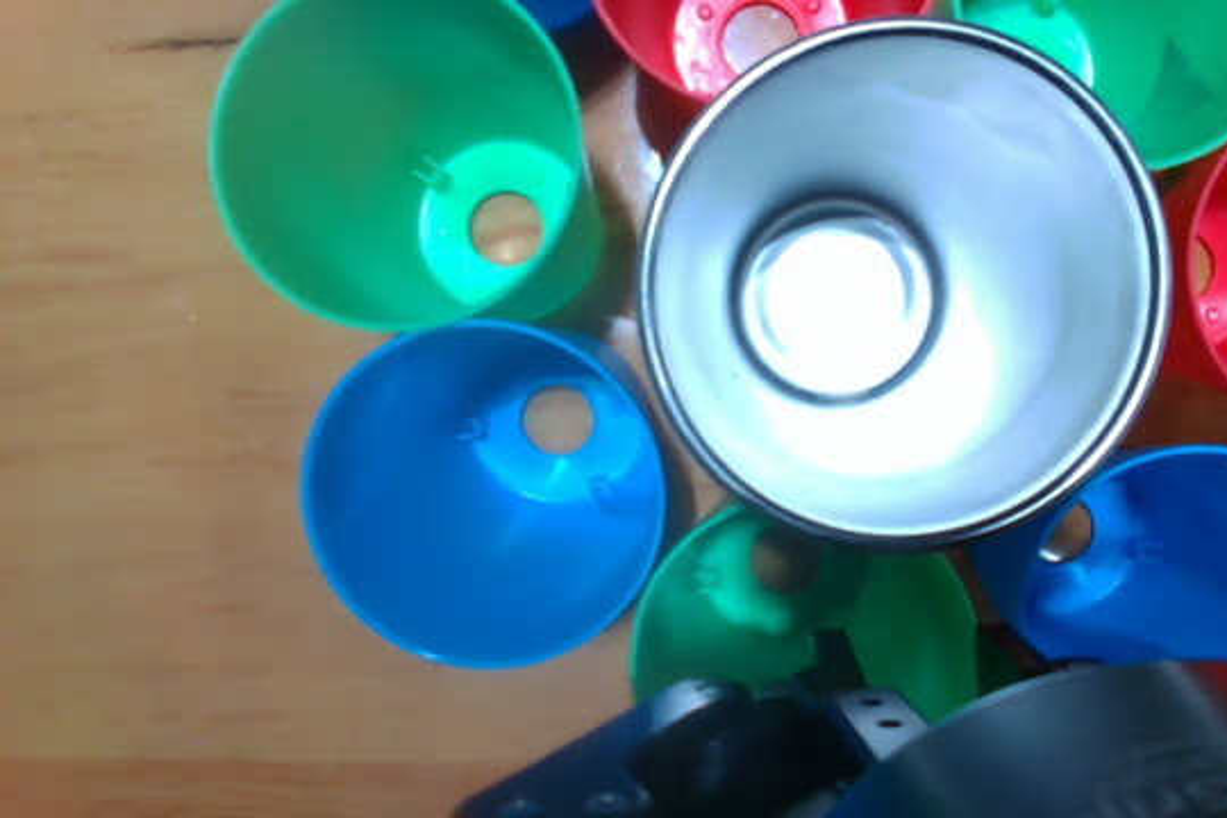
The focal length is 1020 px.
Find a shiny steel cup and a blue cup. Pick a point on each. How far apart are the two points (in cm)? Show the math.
Shiny steel cup: pixel (905, 280), depth: about 30.6 cm
Blue cup: pixel (487, 537), depth: about 28.1 cm
Gap across the image: about 13.9 cm
Depth gap = 30.6 - 28.1 = 2.5 cm
Distance = sqrt(gap across the image^2 + depth gap^2) = sqrt(13.9^2 + 2.5^2) = 14.1 cm
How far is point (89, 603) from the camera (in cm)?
31.6
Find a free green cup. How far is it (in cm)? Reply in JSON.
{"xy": [730, 623], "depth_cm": 31.5}
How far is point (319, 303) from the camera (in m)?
0.218
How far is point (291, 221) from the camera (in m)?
0.234
